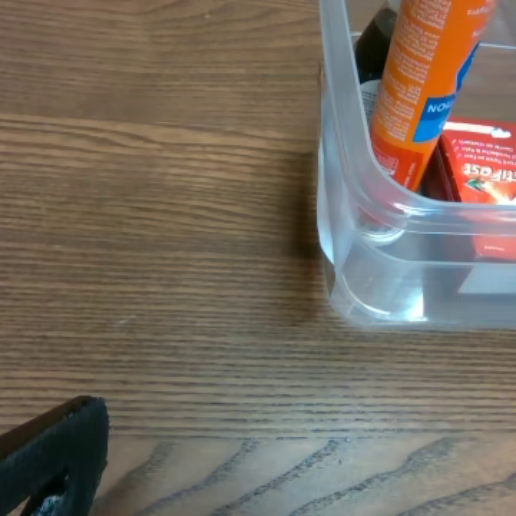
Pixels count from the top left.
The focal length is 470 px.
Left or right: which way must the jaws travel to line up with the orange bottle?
Right.
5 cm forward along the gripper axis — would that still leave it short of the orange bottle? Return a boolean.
True
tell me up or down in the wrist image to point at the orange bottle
Up.
